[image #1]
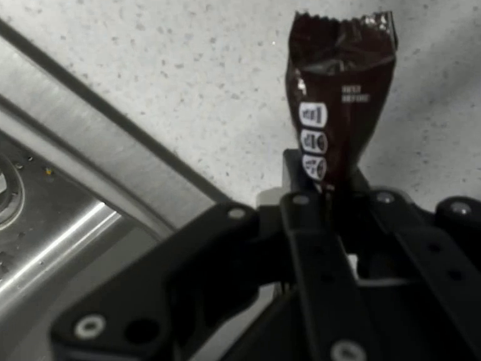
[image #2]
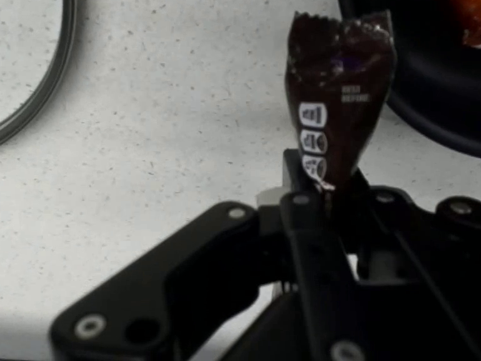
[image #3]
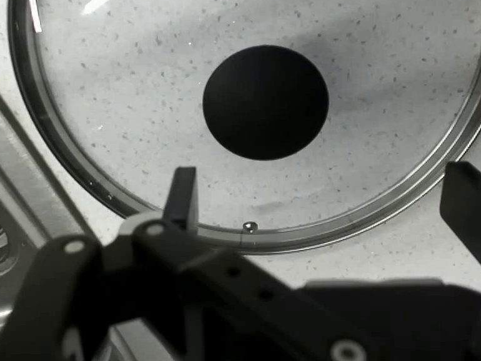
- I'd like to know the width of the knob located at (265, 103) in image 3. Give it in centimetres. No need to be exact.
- About 6 cm.
